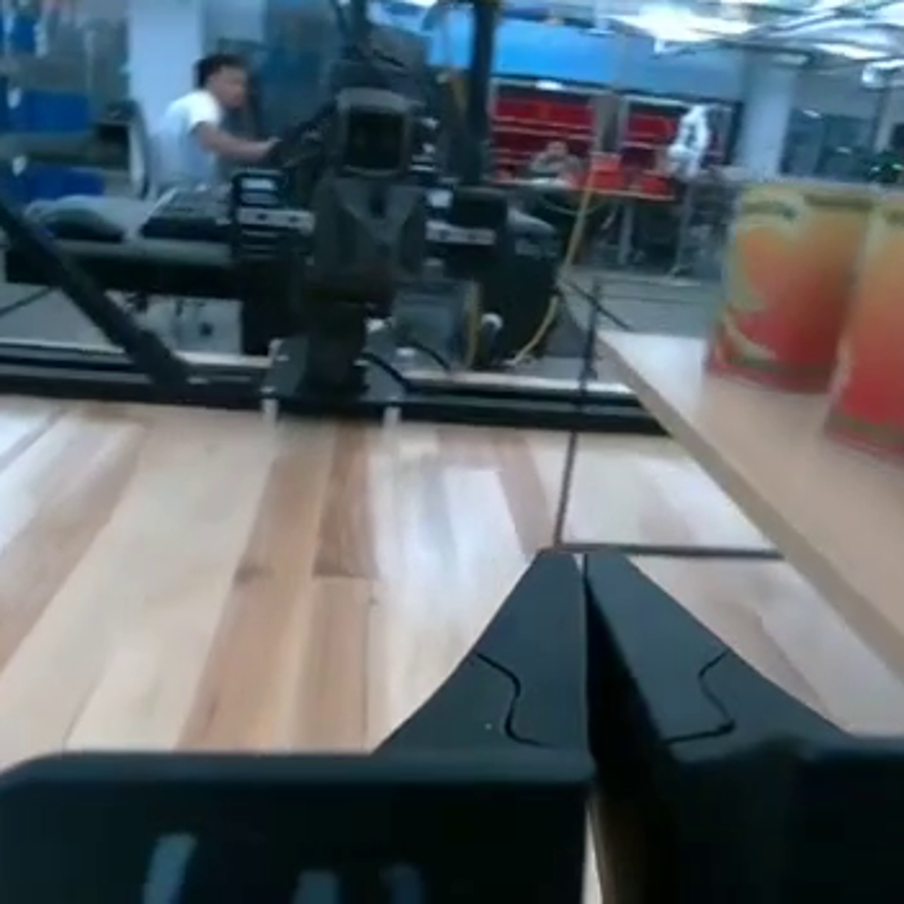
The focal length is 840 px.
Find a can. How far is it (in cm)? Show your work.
Location: (802, 220)
Edges: (762, 381), (809, 183)
Apparent size = √((809 - 762)² + (381 - 183)²) = 204 px
True size ≈ 9.8 cm
Distance from the camera = focal length × true size / apparent size = 840 × 9.8 / 204 = 40.4 cm
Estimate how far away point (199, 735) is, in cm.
35.9
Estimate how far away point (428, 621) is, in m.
0.466
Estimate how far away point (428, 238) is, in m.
0.589
